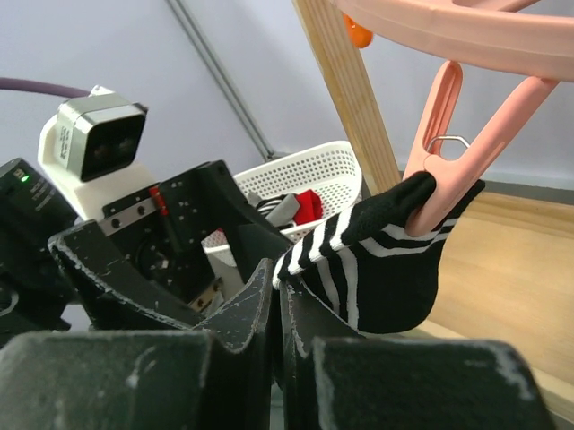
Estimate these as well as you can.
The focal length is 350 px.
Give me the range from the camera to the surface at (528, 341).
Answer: 393mm
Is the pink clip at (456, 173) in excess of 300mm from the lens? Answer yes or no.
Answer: No
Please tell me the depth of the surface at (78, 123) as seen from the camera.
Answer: 179mm
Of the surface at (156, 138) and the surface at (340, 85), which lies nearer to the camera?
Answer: The surface at (340, 85)
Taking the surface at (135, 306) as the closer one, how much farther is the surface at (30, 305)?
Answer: 84mm
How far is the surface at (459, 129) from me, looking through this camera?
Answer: 593mm
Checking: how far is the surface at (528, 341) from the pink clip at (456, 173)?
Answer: 388mm
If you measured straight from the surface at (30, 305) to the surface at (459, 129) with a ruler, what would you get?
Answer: 625mm
